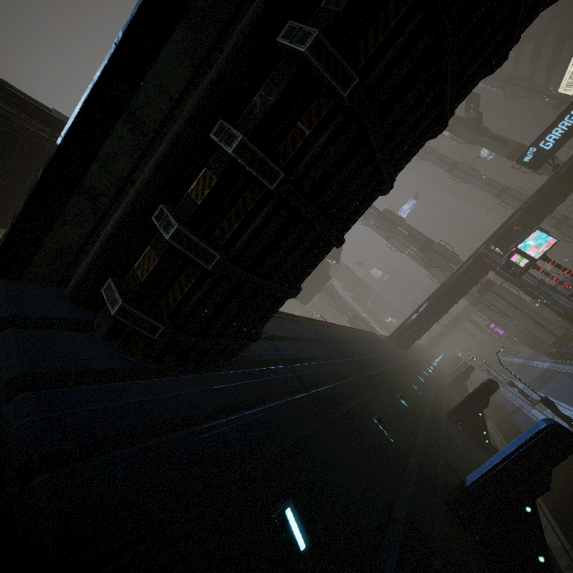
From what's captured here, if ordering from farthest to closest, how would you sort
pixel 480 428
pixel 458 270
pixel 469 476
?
pixel 458 270, pixel 480 428, pixel 469 476

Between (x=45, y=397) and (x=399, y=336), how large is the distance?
30587 millimetres

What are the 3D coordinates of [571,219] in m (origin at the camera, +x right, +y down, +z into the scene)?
(40.81, -9.55, 41.00)

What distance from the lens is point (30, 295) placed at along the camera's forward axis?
13.1 feet

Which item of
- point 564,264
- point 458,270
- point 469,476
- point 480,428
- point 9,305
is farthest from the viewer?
point 564,264

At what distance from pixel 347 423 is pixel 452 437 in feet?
33.4

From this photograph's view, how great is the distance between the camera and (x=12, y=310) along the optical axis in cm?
364

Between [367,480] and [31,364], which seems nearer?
[31,364]

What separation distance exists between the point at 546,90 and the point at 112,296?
67.8m

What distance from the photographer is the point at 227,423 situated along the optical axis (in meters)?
4.65

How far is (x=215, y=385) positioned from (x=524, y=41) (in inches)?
3046

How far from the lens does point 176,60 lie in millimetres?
3689

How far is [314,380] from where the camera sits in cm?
844

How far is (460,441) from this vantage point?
51.0 ft

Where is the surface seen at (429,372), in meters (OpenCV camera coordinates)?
(17.01, 10.18, 34.12)

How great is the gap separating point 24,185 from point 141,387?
1384 centimetres

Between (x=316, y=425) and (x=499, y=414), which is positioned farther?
(x=499, y=414)

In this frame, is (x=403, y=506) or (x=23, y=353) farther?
(x=403, y=506)

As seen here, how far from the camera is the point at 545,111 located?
221 feet

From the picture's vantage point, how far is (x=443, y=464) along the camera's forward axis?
1060 cm

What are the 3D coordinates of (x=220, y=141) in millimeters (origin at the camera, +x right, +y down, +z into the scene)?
(-806, -1770, 3508)

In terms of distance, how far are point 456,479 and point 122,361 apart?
11.7 metres

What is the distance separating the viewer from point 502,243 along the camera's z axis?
2702cm
